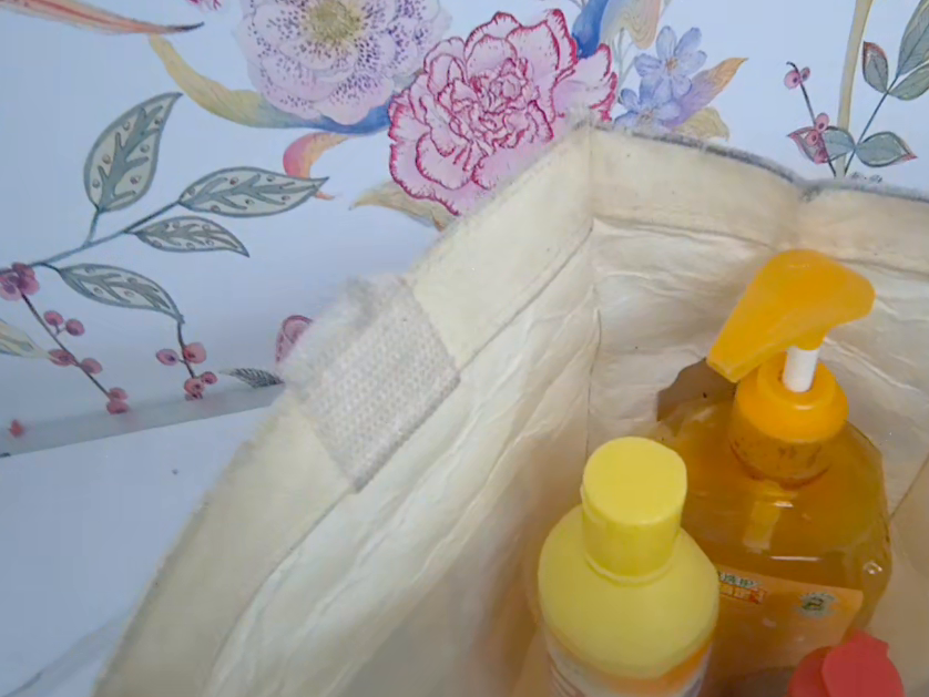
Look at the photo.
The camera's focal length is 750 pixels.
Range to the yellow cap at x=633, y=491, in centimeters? 18.8 centimeters
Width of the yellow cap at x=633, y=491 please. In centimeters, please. 2.5 centimeters
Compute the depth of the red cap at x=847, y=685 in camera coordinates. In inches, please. 7.5 inches
